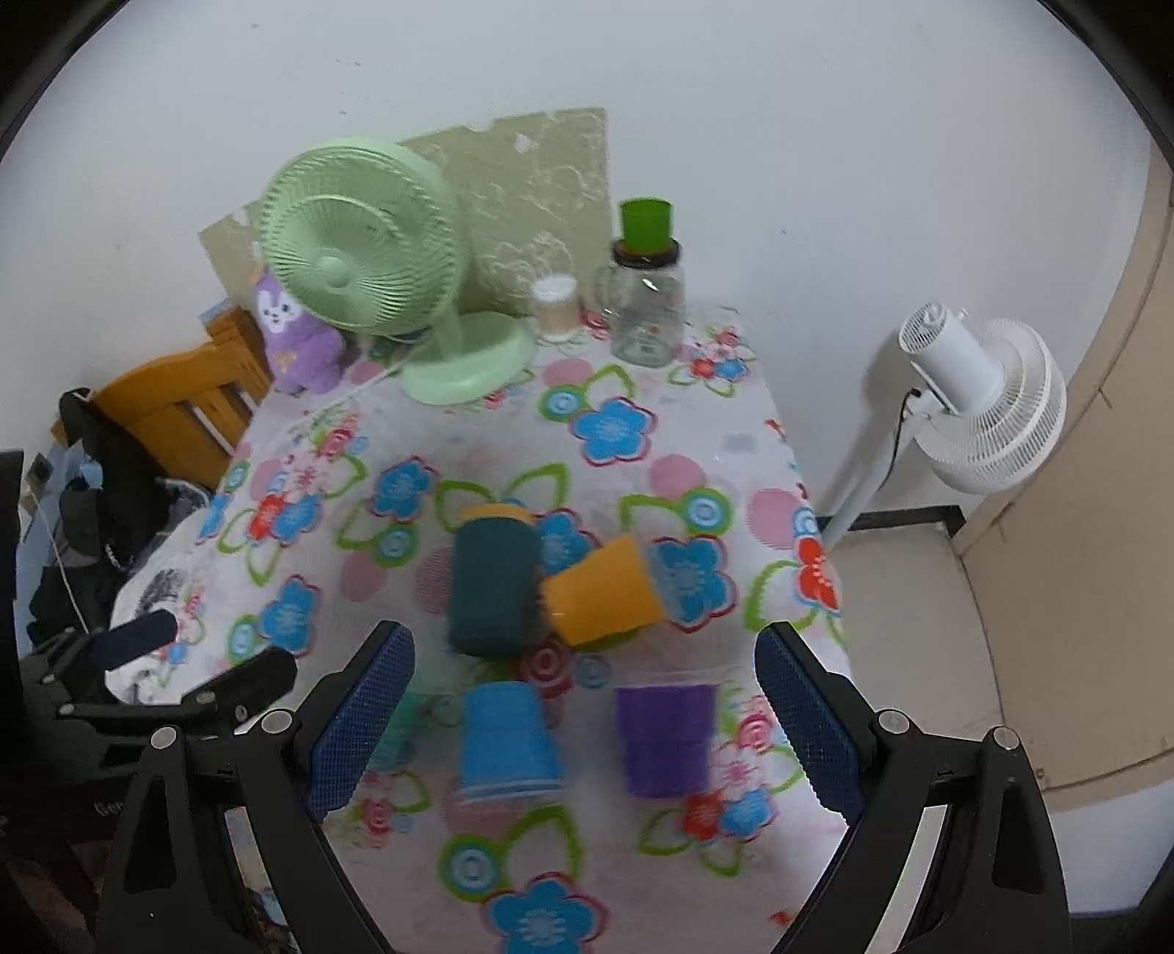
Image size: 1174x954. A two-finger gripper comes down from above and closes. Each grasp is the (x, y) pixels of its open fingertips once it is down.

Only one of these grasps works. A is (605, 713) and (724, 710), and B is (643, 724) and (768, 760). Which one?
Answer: A

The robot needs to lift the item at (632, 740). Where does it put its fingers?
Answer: [[671, 683], [672, 805]]

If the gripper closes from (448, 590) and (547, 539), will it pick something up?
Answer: Yes

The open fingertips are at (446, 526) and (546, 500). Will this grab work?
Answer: No

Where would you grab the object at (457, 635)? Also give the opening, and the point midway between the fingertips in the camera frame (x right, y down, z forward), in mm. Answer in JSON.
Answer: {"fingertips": [[445, 601], [553, 566]], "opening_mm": 90, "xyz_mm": [-66, 64, 342]}

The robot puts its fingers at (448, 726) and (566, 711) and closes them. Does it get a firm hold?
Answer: Yes

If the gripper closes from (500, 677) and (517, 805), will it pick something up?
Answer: Yes

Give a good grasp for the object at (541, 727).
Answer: [[449, 760], [572, 746]]

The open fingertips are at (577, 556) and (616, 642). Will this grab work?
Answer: Yes

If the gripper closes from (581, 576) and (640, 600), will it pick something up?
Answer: No

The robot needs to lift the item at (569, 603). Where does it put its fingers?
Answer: [[539, 610], [664, 589]]

